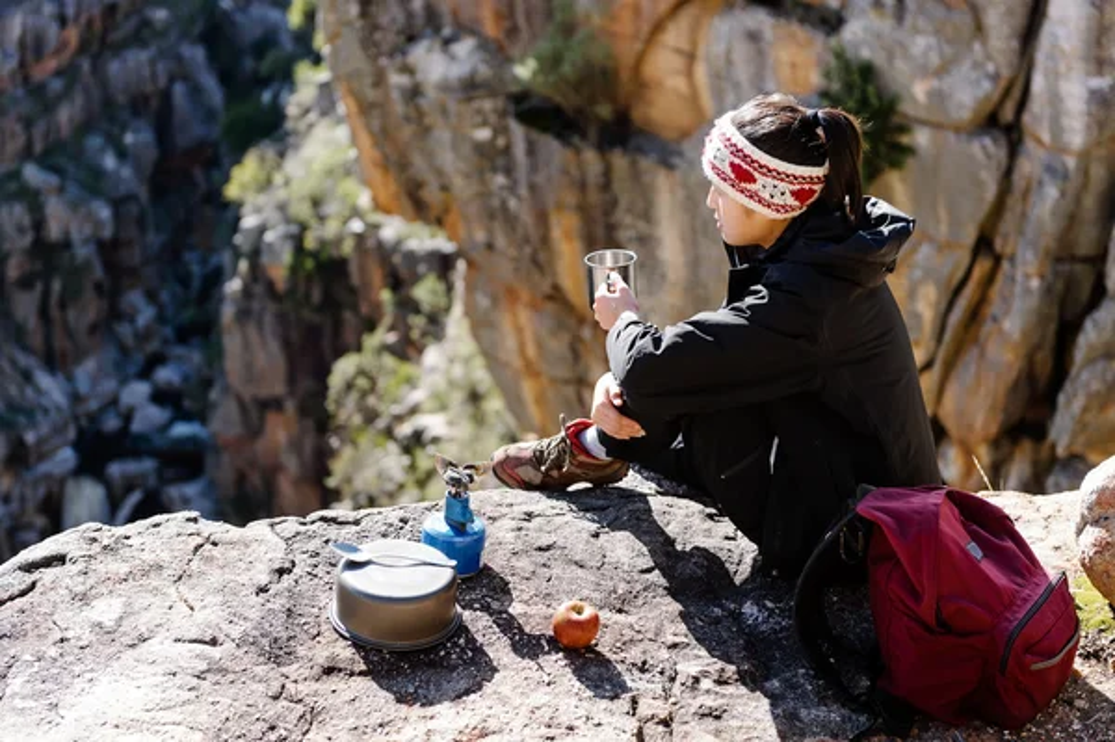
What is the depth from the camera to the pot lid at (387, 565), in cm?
327.7
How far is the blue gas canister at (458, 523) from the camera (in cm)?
364.3
